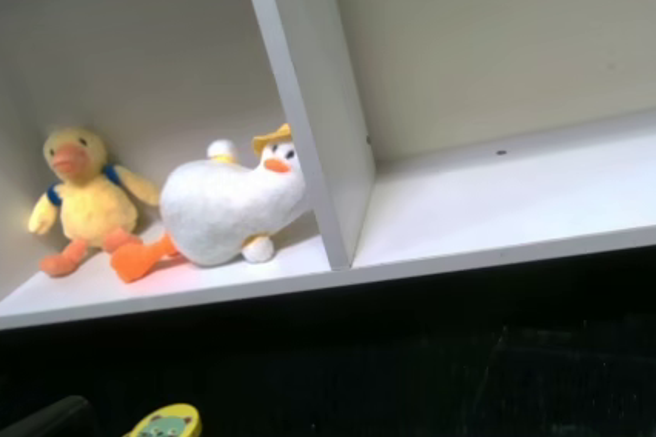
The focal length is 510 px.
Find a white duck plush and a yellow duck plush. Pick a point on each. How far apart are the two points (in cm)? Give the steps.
White duck plush: at (228, 205), depth ≈ 34.4 cm
Yellow duck plush: at (88, 199), depth ≈ 45.0 cm
Offset in the image plane ≈ 15.0 cm
Depth offset = 45.0 − 34.4 = 10.6 cm
Distance = √(offset in the image plane² + depth offset²) = √(15.0² + 10.6²) = 18.4 cm
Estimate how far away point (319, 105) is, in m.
0.311
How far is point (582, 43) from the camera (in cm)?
41.5
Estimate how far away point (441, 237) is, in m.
0.323
